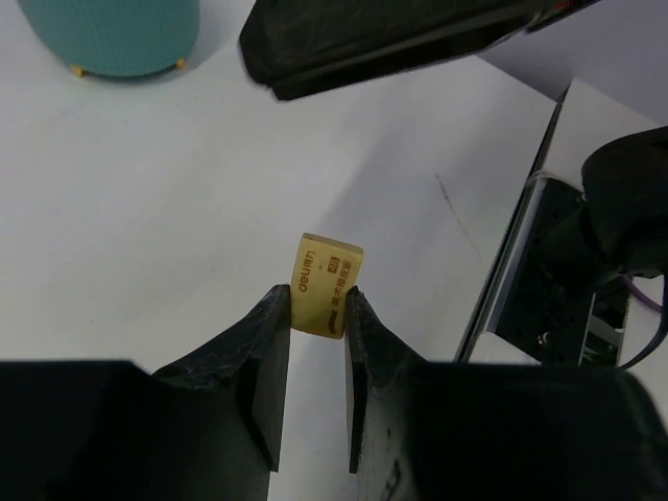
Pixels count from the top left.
The nearer to the camera, of the tan eraser at <327, 284> and pixel <152, 326>, is the tan eraser at <327, 284>.
Taking depth into account, the tan eraser at <327, 284> and pixel <43, 78> are 0.379 m apart.
Comparing how far pixel <259, 461> and pixel <551, 71> are from the camera, the farther is pixel <551, 71>.
The z-distance from the camera to pixel <419, 286> is 0.349 m.
